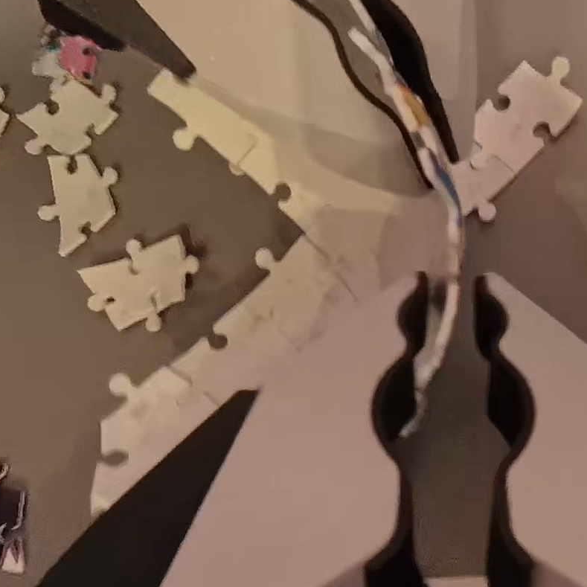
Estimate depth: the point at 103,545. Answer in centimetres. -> 7.7 cm from the camera.
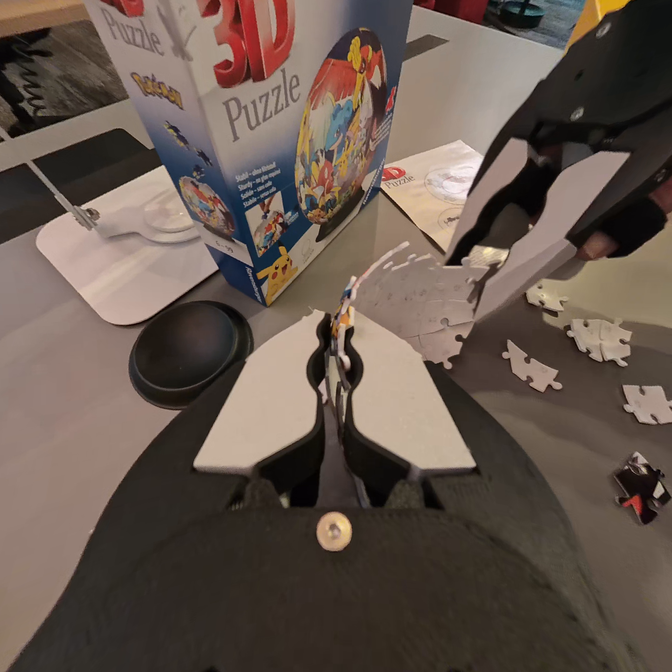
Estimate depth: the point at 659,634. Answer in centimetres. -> 14.6 cm from the camera.
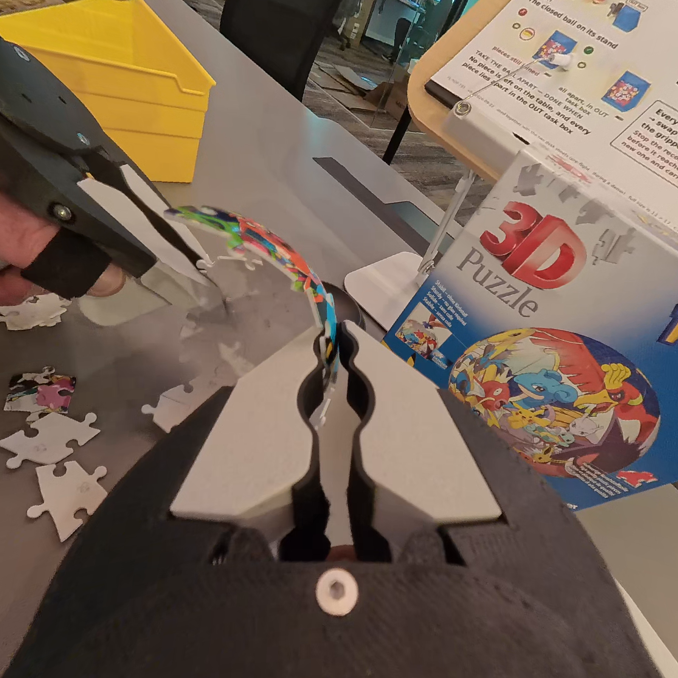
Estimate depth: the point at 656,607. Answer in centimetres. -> 25.9 cm from the camera.
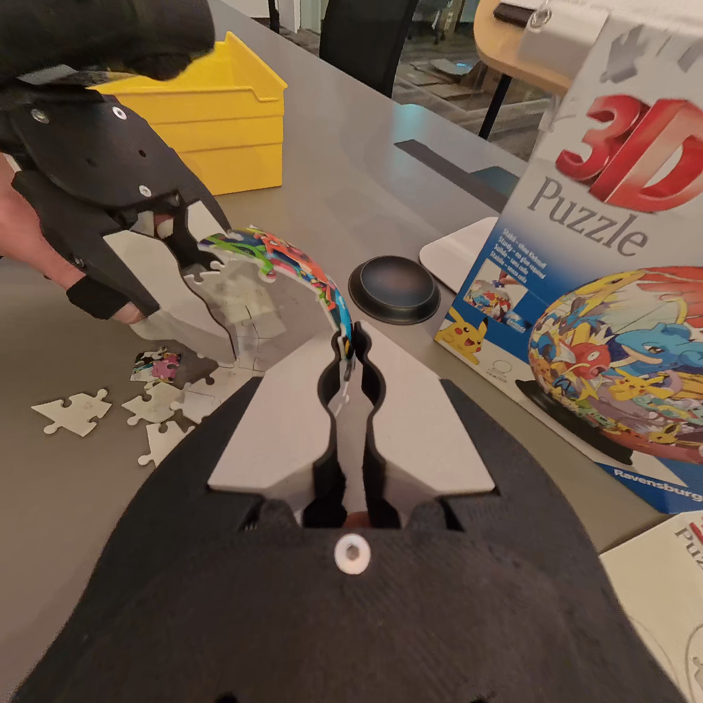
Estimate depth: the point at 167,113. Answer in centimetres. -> 26.9 cm from the camera.
